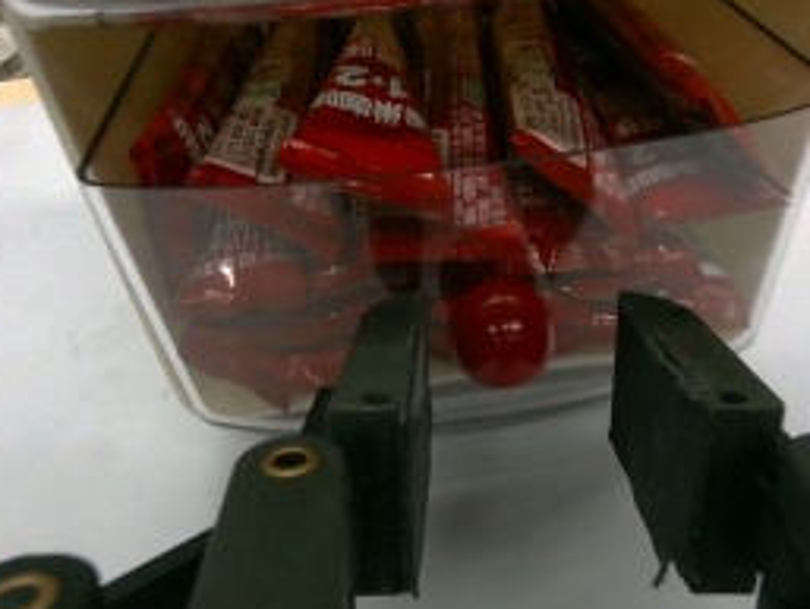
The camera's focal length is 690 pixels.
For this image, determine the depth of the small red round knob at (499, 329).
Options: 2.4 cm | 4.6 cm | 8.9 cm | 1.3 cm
8.9 cm
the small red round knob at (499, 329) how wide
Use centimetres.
1.3 cm
